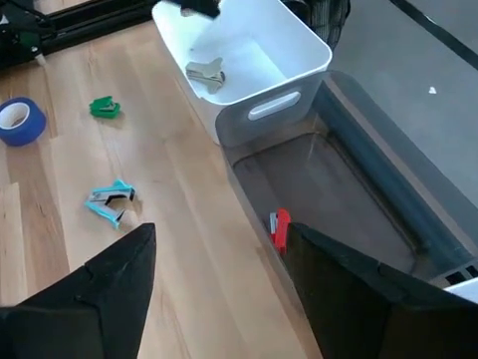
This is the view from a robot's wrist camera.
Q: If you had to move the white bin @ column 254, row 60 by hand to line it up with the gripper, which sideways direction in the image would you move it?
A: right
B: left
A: B
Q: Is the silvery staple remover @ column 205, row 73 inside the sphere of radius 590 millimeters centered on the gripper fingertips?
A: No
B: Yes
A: B
